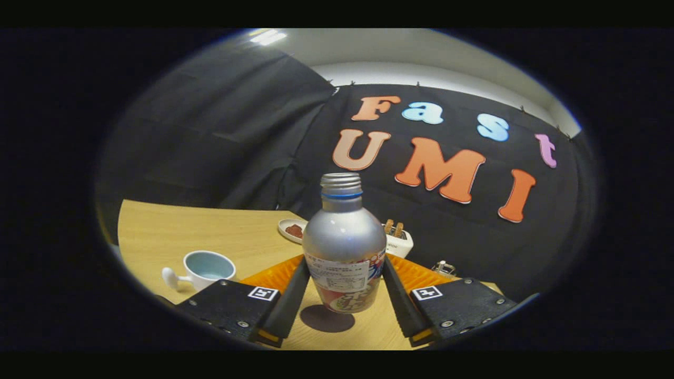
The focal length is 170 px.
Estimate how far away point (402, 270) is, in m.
0.109
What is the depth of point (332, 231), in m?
0.107
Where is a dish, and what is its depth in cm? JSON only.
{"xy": [286, 222], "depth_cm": 64.2}
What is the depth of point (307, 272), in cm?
12.8
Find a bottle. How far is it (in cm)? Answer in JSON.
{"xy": [345, 236], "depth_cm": 10.5}
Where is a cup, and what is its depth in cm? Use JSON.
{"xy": [209, 266], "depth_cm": 17.8}
